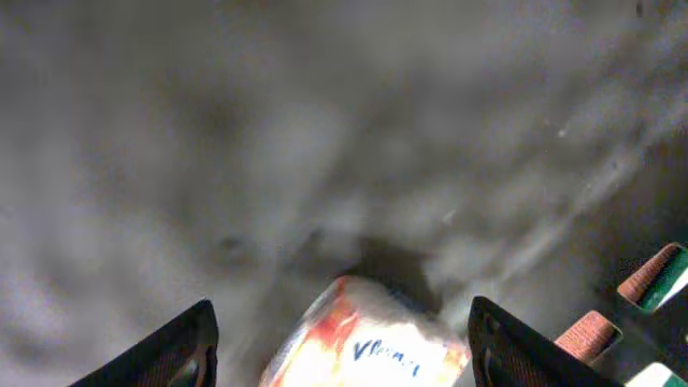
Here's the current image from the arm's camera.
Estimate the left/right move needed to align the gripper with the orange-white packet at (366, 344). Measure in mm. Count right as positive.
8
vertical distance from gripper axis to the orange-white packet at (366, 344) (end-effector frame)? Measure in mm. Positive means down.
24
If we only count the gripper's forward direction, how far is the orange-white packet at (366, 344) from the fingertips? Measure in mm.
11
